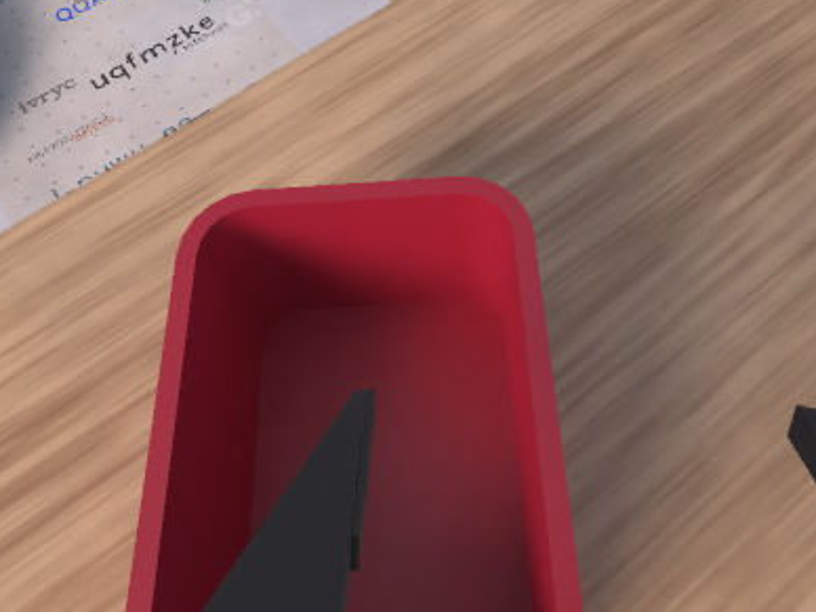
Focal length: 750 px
remaining TCP advance to the bin at column 442, row 442: 8 centimeters
jaw tip to the surface at column 510, row 541 distance: 11 centimeters
hand lateral shift for the surface at column 701, row 415: right: 6 centimeters
